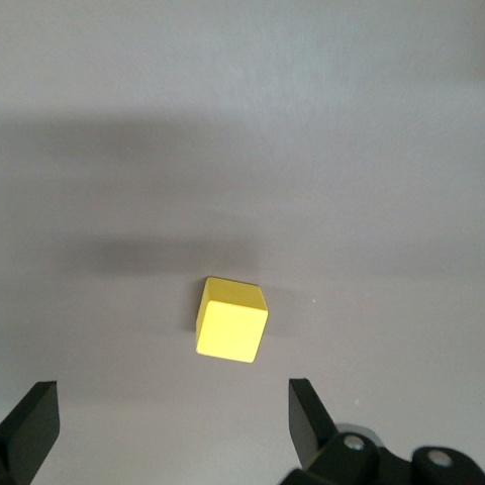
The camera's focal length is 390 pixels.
Q: Is the gripper pointing at the yellow block tightly enough, meaning within 3 centimeters?
A: no
Q: how far do the fingers have to go forward to get to the yellow block
I need it in centimeters. Reply in plain English.
A: 14.8 centimeters forward.
